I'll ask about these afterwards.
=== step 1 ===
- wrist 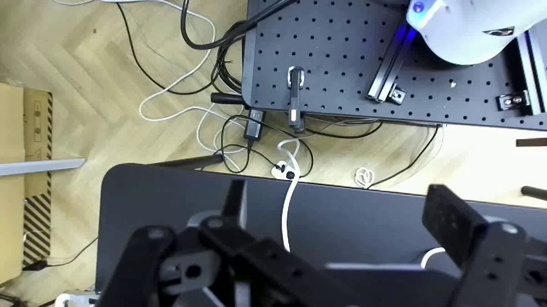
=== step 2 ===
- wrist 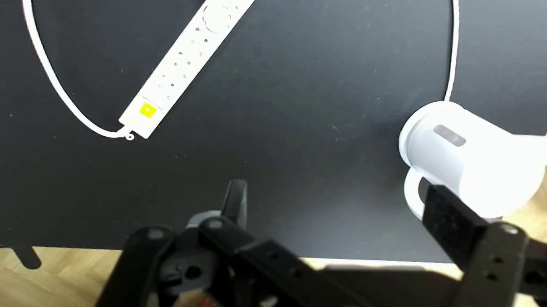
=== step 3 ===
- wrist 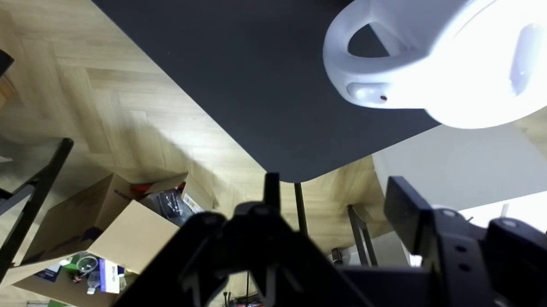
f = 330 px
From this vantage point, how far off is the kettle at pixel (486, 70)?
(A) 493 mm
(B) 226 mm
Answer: B
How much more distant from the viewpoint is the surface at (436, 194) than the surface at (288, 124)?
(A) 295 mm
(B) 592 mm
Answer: B
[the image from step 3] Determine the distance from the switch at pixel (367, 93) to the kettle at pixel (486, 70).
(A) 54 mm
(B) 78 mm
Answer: B
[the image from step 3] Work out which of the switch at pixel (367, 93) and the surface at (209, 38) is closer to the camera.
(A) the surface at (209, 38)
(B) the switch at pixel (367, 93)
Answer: B
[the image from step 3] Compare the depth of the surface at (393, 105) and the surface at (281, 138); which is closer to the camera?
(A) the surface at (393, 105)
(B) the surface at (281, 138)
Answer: A
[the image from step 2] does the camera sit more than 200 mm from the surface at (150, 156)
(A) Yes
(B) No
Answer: A
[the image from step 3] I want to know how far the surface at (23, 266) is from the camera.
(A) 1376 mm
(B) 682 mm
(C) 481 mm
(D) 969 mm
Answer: A
